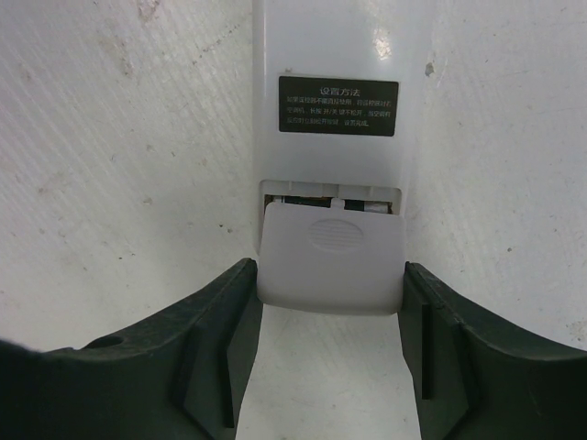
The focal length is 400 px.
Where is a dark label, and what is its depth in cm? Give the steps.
Position in the image: (338, 105)
Opposite edges: (277, 103), (396, 109)
Size in the image = √((396 − 277)² + (109 − 103)²) = 119 px
Physical size ≈ 3.7 cm
Distance from the camera = focal length × physical size / size in the image = 400 × 3.7 / 119 = 12.4 cm
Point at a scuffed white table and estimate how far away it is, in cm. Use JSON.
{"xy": [89, 137], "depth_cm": 14.3}
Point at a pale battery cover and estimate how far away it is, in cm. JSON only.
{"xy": [332, 247], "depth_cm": 13.2}
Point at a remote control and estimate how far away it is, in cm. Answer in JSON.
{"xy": [337, 55], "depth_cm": 11.9}
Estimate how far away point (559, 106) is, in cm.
14.4
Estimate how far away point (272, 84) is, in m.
0.122
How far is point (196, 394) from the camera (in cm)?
8.0
